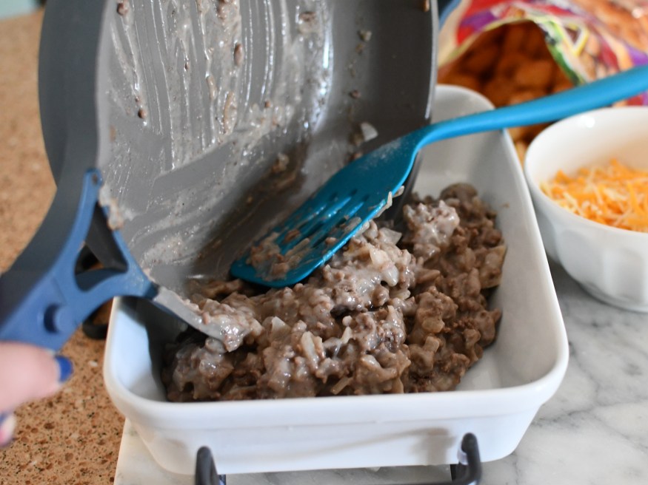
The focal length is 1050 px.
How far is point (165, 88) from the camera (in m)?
0.521
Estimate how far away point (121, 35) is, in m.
0.481
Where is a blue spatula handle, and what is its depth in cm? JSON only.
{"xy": [555, 103], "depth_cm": 63.0}
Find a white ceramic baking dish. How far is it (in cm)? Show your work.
Position in the image: (384, 415)
Opposite edges: (153, 456), (551, 282)
Span in the image = sqrt((551 - 153)^2 + (456 - 282)^2) = 434 px
Actual span ≈ 19.6 cm
Depth = focal length * actual span / span in the image = 1050 * 19.6 / 434 = 47.4 cm
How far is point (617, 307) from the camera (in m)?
0.601
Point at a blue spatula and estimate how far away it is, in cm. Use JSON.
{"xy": [394, 168], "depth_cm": 58.1}
